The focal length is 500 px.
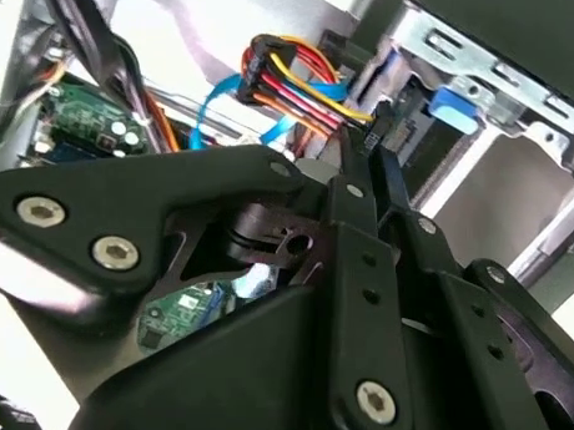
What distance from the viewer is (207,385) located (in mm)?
67

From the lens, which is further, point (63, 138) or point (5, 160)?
point (5, 160)

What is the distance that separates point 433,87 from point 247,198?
0.092 meters

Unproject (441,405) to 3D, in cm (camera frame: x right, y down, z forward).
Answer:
(2.5, 3.1, 7.9)

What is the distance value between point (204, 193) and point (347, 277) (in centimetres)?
3.1

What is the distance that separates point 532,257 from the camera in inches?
7.34

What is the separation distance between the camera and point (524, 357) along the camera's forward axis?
0.105 m

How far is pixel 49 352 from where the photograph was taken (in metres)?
0.068

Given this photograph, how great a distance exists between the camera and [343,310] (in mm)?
78

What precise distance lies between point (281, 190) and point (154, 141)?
17.9 centimetres

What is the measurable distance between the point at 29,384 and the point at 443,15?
0.131 metres

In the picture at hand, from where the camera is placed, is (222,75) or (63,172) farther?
(222,75)

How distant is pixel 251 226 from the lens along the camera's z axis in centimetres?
11.0

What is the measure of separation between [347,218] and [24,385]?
2.62 inches

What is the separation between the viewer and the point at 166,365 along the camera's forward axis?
0.067 metres

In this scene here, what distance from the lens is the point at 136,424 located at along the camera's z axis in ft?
0.193

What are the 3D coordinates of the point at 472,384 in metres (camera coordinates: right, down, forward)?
(0.030, 0.027, 0.077)

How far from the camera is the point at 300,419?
67 millimetres

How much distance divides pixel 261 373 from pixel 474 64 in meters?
0.118

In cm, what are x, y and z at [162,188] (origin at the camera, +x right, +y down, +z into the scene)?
(-2.2, -0.5, 8.9)

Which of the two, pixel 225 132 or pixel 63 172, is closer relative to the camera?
pixel 63 172

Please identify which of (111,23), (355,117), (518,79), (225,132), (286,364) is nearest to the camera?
(286,364)

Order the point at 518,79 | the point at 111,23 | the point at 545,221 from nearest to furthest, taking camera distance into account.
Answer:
the point at 518,79 → the point at 545,221 → the point at 111,23
